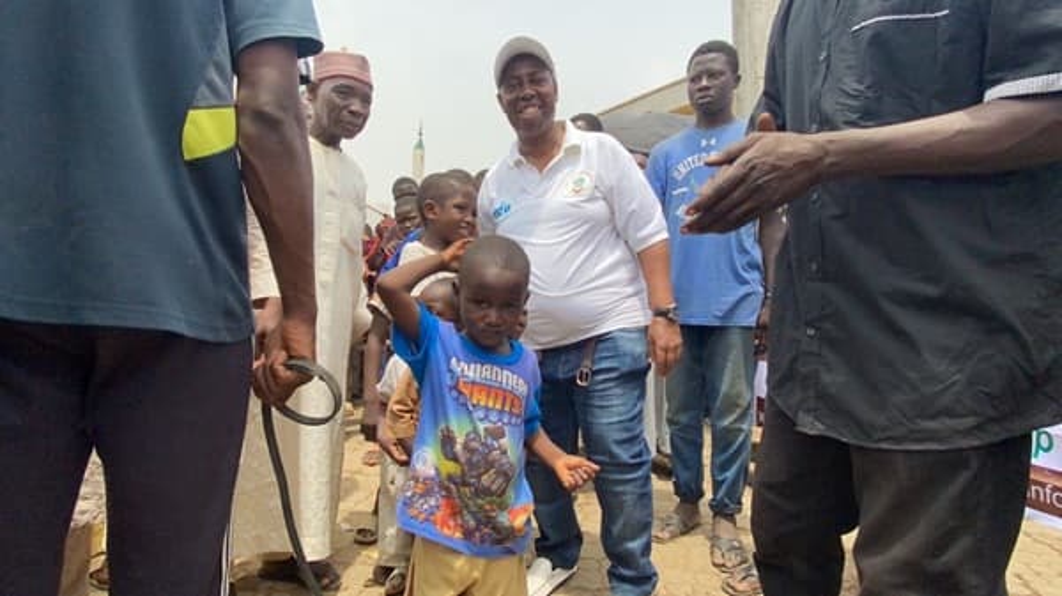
How wide must the gripper open to fit around the short sleeve shirt at [469, 443]? Give it in meters.

0.27 m

closer one? the sandal at [294, 577] / the short sleeve shirt at [469, 443]

The short sleeve shirt

What's the span of the short sleeve shirt at [469, 443] along its longest direction? Give it in meters.

0.49 m

I need the length of the man in blue t-shirt at [710, 310]. Give it in meters.

1.58 m

